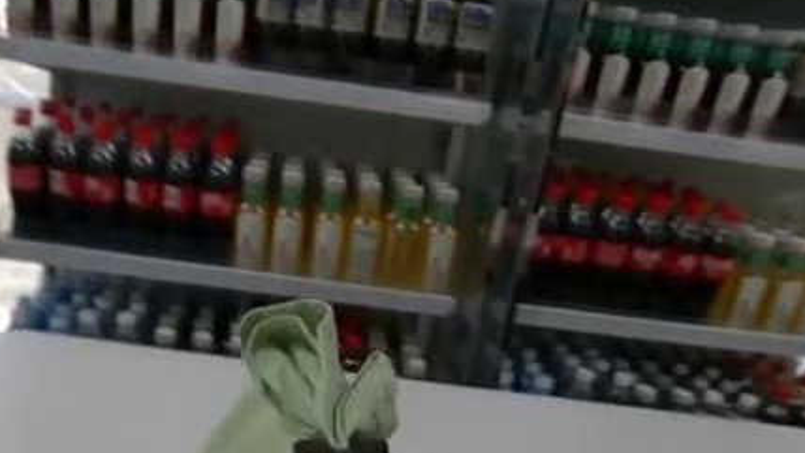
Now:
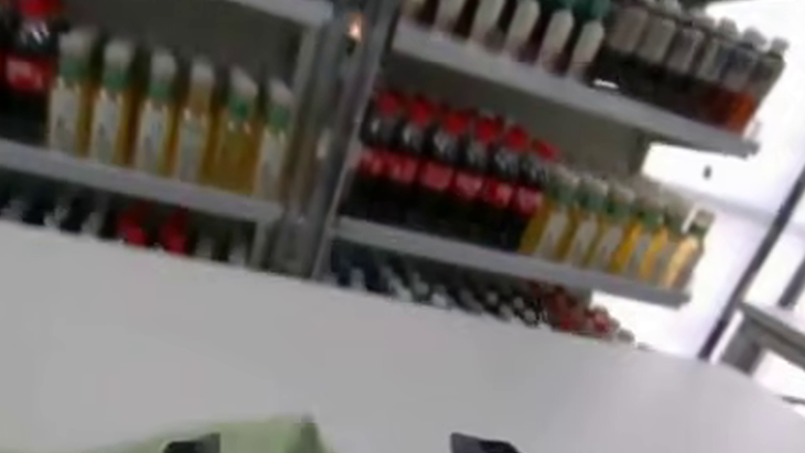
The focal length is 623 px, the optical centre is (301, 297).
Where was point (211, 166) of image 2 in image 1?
[383, 266]
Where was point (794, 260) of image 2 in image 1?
out of view
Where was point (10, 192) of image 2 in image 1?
[199, 303]
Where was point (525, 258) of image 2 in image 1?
[718, 328]
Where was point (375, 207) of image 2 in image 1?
[549, 290]
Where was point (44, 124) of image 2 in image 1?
[231, 245]
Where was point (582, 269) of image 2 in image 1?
[788, 334]
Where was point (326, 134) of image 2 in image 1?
[495, 224]
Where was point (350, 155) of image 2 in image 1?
[523, 242]
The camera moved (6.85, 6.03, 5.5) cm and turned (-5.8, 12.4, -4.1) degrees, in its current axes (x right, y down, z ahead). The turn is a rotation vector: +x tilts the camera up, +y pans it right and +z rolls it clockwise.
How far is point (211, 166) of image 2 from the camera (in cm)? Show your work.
Same point in image 1: (383, 266)
Lens distortion: small
Corrected for the turn = (383, 266) rotated by (5.8, -12.4, 4.1) degrees = (252, 204)
Shift in x = 252 - 211 = 41 px
Pixels from centre = 252 - 301 = -49 px
Depth = (focal length × move right - pixels from centre × move ahead) / shift = (623 × 6.85 - (-49) × 5.5) / 41 = (4267.55 - (-269.5)) / 41 = 4537.05 / 41 = 110.7 cm
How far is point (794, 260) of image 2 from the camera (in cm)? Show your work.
Same point in image 1: out of view, so can't triangulate
Estimated depth ≈ 220.3 cm
